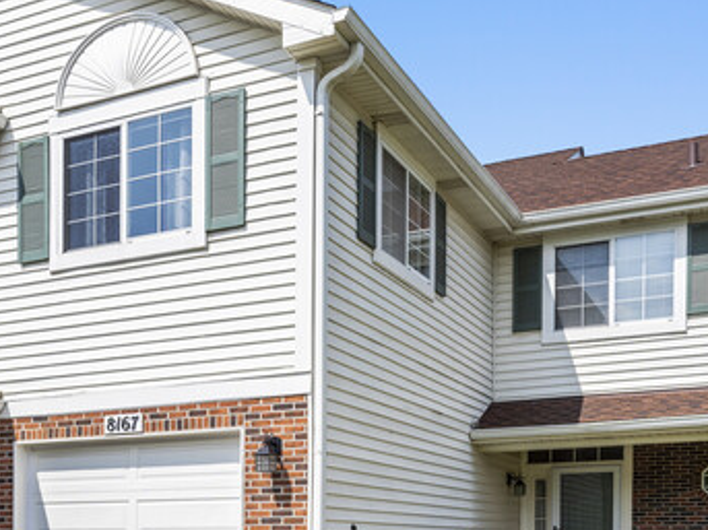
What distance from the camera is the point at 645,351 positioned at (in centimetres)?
1385

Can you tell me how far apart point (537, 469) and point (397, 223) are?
211 inches

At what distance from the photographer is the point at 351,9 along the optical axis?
8881 mm

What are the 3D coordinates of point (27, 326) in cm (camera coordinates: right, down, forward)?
(-342, 65, 1037)

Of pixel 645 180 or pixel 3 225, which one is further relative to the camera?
pixel 645 180

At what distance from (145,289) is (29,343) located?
1562mm

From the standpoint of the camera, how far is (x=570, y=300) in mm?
14430

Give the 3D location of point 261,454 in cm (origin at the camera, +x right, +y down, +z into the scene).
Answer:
(-82, 167, 879)

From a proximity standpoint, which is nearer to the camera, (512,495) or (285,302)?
(285,302)

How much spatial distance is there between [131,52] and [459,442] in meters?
6.29

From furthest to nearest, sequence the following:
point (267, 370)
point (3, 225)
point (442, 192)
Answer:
point (442, 192), point (3, 225), point (267, 370)

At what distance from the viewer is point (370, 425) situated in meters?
9.98

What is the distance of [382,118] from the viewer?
10570 mm

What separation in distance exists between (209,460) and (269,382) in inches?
40.1

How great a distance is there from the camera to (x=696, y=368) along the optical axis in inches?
533

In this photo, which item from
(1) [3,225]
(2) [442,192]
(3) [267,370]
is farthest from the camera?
(2) [442,192]

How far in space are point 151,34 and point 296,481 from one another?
473 centimetres

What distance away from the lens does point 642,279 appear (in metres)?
14.0

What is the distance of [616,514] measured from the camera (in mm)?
13913

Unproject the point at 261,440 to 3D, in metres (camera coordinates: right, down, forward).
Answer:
(-0.83, 1.57, 8.98)

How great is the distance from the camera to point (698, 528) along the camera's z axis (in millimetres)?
13351

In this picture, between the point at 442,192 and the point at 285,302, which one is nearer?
the point at 285,302

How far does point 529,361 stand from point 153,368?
262 inches
